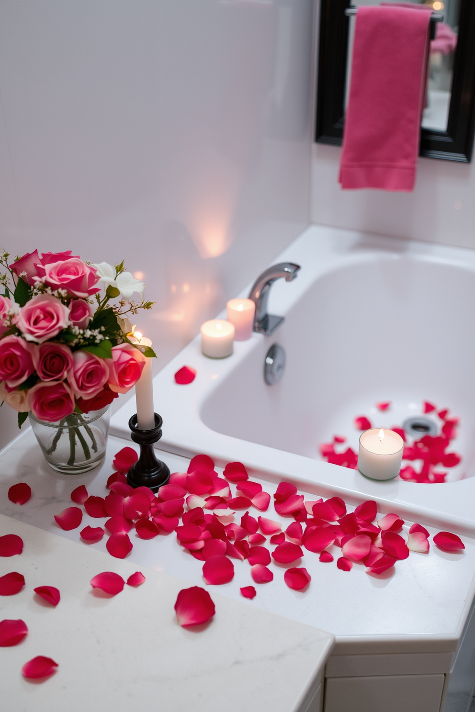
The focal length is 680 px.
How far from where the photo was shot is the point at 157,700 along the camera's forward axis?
0.75 meters

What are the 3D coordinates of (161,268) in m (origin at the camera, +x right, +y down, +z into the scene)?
(-0.16, -0.18, 1.40)

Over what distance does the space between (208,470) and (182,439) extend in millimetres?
104

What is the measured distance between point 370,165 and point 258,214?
36 cm

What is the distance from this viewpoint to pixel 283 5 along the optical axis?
65.2 inches

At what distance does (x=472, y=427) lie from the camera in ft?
6.31

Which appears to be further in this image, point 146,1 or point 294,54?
point 294,54

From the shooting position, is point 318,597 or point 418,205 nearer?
point 318,597

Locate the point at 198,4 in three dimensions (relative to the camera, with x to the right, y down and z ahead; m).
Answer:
(-0.08, -0.68, 1.31)

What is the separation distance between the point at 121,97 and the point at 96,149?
0.11m

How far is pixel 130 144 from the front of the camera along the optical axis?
48.3 inches

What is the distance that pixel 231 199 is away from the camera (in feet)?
5.31

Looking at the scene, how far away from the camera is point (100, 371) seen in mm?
902

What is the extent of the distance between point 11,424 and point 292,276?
2.16 feet

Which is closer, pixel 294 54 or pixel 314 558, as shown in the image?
pixel 314 558

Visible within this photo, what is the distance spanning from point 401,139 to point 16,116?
3.76ft

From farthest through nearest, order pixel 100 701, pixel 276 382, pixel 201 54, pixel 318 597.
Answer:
pixel 276 382 > pixel 201 54 > pixel 318 597 > pixel 100 701

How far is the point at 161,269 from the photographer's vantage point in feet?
4.60

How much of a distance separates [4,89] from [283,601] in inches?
31.9

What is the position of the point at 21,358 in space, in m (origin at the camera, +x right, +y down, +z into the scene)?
(-0.27, 0.00, 0.86)

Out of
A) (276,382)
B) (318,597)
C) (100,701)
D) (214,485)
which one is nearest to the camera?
(100,701)

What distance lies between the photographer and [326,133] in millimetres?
1993

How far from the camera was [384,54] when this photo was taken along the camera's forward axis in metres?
1.75
